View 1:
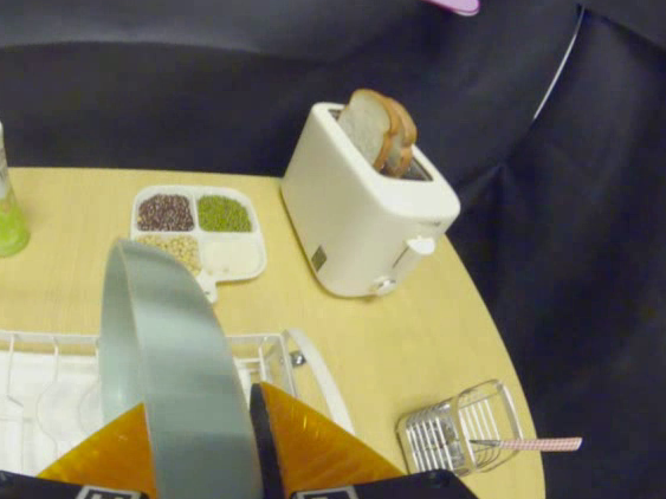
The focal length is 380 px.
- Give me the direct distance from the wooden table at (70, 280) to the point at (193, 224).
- roughly 17.8 centimeters
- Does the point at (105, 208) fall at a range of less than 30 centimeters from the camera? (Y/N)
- N
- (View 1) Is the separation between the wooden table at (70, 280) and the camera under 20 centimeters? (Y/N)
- N
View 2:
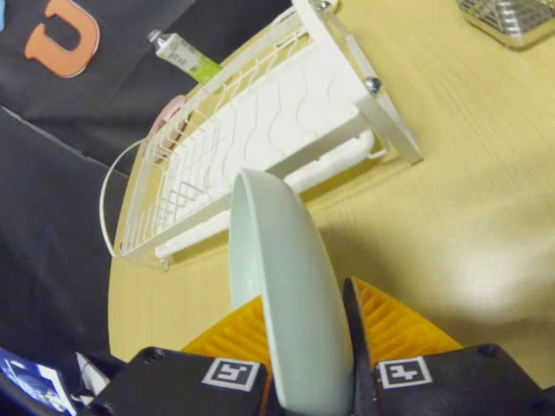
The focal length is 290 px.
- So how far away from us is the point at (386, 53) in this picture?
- roughly 24.8 centimeters
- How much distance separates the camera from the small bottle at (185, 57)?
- roughly 47.8 centimeters
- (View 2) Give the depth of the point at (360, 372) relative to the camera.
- roughly 7.6 centimeters
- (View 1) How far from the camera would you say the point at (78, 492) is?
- roughly 5.4 centimeters
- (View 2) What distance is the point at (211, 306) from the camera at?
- roughly 30.8 centimeters
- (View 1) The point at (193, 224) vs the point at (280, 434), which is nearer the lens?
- the point at (280, 434)
